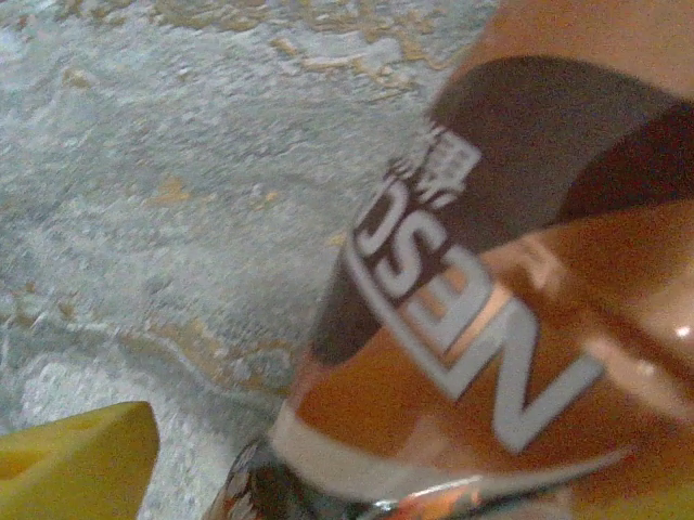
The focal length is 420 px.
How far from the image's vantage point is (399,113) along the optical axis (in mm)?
94

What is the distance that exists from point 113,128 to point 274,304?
6.3 centimetres

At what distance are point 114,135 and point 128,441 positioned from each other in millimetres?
75

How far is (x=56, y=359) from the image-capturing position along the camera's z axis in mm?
122

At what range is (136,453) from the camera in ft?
0.284

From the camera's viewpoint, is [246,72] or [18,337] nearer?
[246,72]

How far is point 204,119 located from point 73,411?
0.307 ft

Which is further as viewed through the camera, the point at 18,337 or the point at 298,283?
the point at 18,337

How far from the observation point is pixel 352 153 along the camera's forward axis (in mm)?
97

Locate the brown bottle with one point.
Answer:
[489,325]

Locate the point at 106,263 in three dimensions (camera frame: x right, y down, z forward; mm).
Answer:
(-66, 1, 115)

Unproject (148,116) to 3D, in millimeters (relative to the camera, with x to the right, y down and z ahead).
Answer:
(-51, -37, 107)

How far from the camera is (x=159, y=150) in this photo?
107mm

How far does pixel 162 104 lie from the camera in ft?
0.347

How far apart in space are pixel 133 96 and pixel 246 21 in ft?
0.115

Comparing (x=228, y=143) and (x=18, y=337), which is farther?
(x=18, y=337)

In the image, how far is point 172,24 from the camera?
10.3 centimetres

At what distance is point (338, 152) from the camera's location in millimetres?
98
